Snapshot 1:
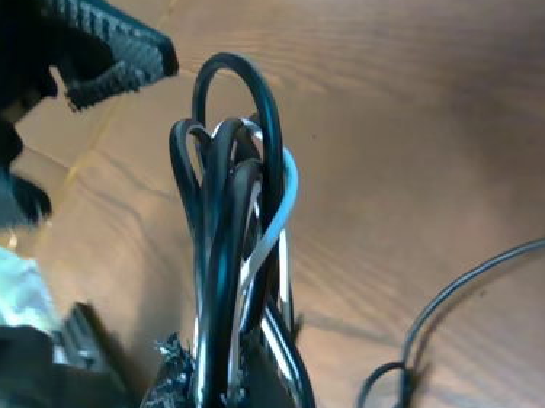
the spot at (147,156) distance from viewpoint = 74 cm
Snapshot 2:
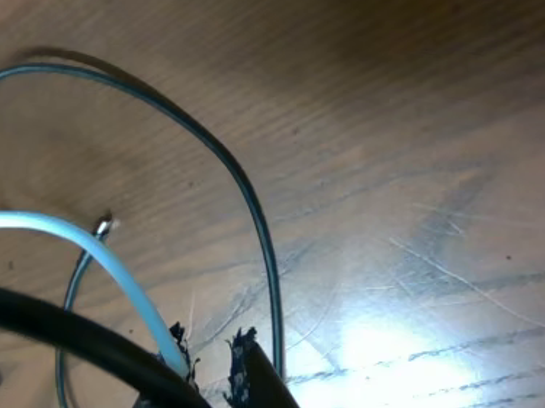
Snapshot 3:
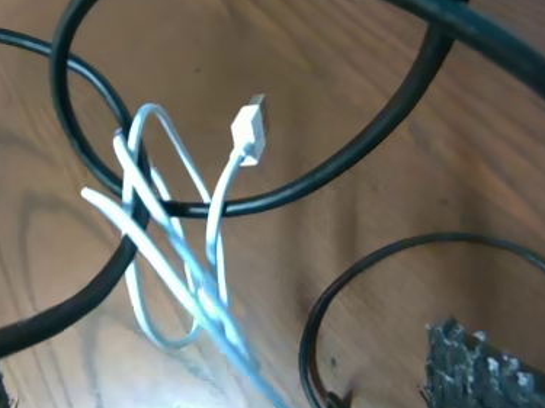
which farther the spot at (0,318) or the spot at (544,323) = the spot at (0,318)
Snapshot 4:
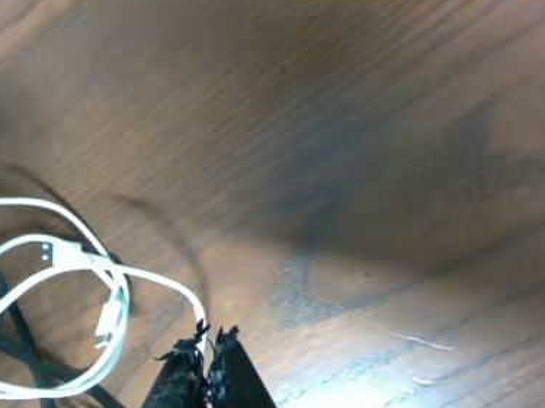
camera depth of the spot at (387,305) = 21 cm
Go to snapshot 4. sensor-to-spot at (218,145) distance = 24 cm
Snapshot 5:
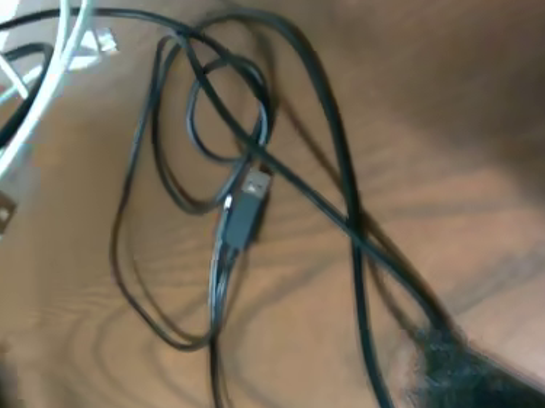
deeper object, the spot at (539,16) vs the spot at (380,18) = the spot at (380,18)
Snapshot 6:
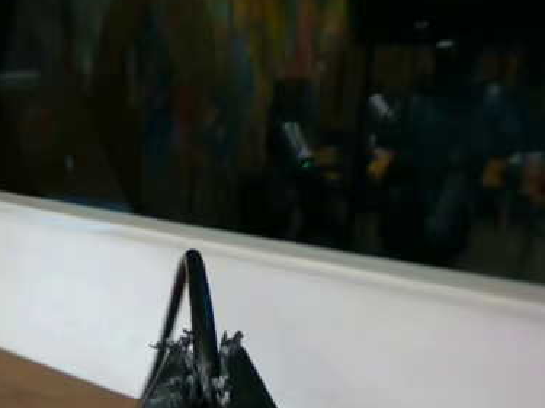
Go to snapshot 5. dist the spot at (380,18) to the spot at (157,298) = 22 cm
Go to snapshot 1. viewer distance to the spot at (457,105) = 39 cm
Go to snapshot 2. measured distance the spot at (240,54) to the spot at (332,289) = 12 cm
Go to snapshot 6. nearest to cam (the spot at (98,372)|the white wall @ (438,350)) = the white wall @ (438,350)
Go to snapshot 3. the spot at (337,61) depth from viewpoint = 33 cm
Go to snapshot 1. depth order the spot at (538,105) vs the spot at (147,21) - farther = the spot at (147,21)
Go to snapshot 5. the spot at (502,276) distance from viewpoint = 15 cm
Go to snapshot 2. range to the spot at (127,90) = 23 cm
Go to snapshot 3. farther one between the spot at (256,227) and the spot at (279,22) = the spot at (279,22)
